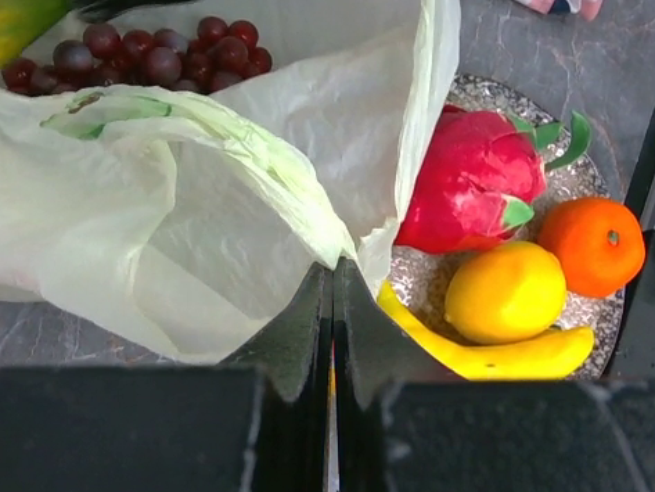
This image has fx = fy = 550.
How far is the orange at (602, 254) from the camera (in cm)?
38.0
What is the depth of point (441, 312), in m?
0.375
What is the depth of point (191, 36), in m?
0.360
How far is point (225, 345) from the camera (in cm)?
19.9
